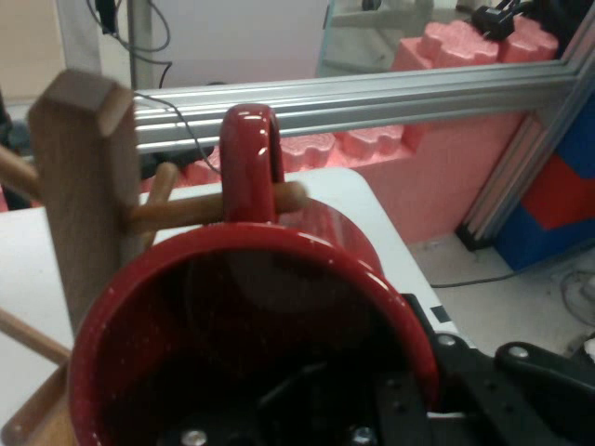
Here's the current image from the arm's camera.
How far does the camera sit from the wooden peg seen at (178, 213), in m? 0.18m
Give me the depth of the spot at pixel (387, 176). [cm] 107cm
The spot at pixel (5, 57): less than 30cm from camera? No
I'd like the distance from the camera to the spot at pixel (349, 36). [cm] 193cm
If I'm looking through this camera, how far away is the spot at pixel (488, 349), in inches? 46in
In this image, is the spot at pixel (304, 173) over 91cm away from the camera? No
